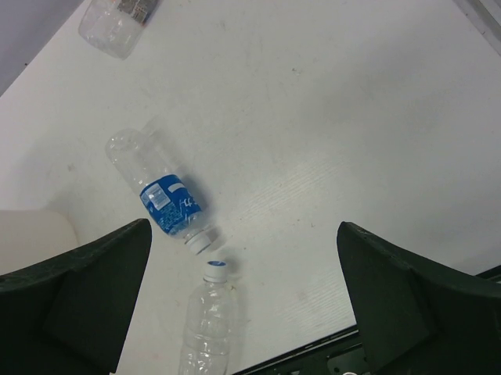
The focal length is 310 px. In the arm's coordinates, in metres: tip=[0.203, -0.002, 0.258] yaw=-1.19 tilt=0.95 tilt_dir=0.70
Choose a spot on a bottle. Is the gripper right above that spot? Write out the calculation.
Bottle: pixel (209, 316)
Going straight down, the gripper lands at: (328, 204)
Gap right in the picture ≈ -0.163 m
Gap up in the picture ≈ -0.160 m
Picture right, in the arm's axes = (cos(yaw), sin(yaw)) = (cos(-1.19), sin(-1.19)) = (0.372, -0.928)
Picture up, in the arm's axes = (-sin(yaw), cos(yaw)) = (0.928, 0.372)
Move = gap right × picture right + gap up × picture up = -0.163 × (0.372, -0.928) + (-0.160) × (0.928, 0.372) = (-0.209, 0.092) m
New position = tip + move = (0.203, -0.002) + (-0.209, 0.092) = (-0.006, 0.090) m
Distance to move = √((-0.209)² + 0.092²) = 0.228 m
Lined up (within 0.02 m)? 0.228 ≥ 0.02, so no
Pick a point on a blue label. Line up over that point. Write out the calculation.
Blue label: pixel (169, 203)
Going straight down, the gripper lands at: (328, 204)
Gap right in the picture ≈ -0.201 m
Gap up in the picture ≈ 0.000 m
Picture right, in the arm's axes = (cos(yaw), sin(yaw)) = (cos(-1.19), sin(-1.19)) = (0.372, -0.928)
Picture up, in the arm's axes = (-sin(yaw), cos(yaw)) = (0.928, 0.372)
Move = gap right × picture right + gap up × picture up = -0.201 × (0.372, -0.928) + 0.000 × (0.928, 0.372) = (-0.075, 0.187) m
New position = tip + move = (0.203, -0.002) + (-0.075, 0.187) = (0.128, 0.185) m
Distance to move = √((-0.075)² + 0.187²) = 0.201 m
Lined up to begin with (within 0.02 m)? 0.201 ≥ 0.02, so no
